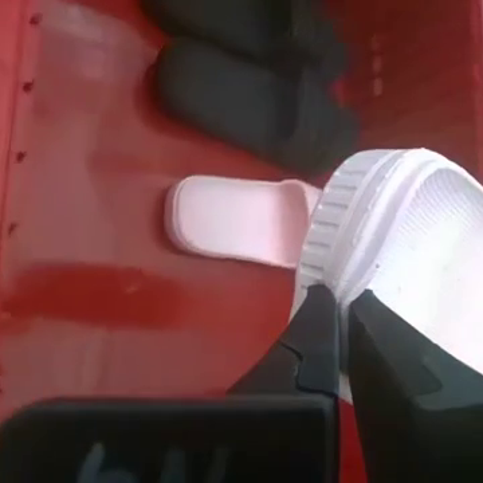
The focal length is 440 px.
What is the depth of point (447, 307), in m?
0.159
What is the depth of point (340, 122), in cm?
52.9
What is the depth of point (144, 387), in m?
0.409
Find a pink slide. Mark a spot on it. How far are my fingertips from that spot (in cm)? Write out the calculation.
Where the fingertips would meet: at (331, 315), depth ≈ 10.9 cm
Pink slide: at (234, 219), depth ≈ 45.6 cm
Forward = object depth - fingertip depth = 45.6 - 10.9 = 34.7 cm
Right of the fingertips ≈ -6.8 cm
Down from the fingertips ≈ -4.1 cm
Straight-line distance = √(forward² + right² + down²) = √(34.7² + (-6.8)² + (-4.1)²) = 35.6 cm
